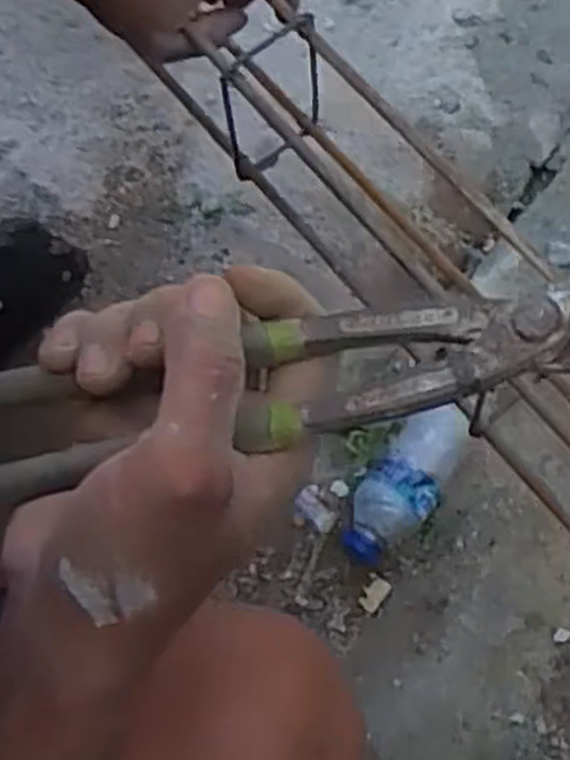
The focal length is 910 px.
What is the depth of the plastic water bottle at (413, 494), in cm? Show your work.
Edges: (460, 411), (349, 556)
Actual size ~ 14.6 cm
Size in the image = sqrt((460 - 349)**2 + (556 - 411)**2) = 183 px
Depth = focal length * actual size / size in the image = 910 * 14.6 / 183 = 72.6 cm
